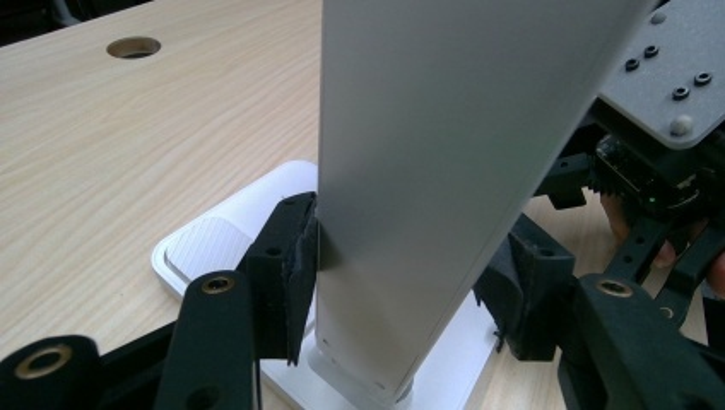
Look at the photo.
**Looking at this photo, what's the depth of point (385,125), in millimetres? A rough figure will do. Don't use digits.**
Sixty-four millimetres.

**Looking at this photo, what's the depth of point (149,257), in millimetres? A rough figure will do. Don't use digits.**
Two hundred twelve millimetres.

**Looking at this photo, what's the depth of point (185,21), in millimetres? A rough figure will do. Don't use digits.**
Four hundred twenty-three millimetres.

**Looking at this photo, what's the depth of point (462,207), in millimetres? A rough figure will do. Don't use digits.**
Sixty-six millimetres.

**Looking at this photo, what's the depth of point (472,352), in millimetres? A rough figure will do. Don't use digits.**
One hundred eighty-eight millimetres.

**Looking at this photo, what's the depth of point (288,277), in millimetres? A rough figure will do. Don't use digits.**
Seventy-six millimetres.

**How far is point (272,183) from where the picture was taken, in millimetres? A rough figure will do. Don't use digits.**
Two hundred forty-five millimetres.

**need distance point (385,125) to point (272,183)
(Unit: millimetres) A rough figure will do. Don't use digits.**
One hundred ninety-three millimetres.

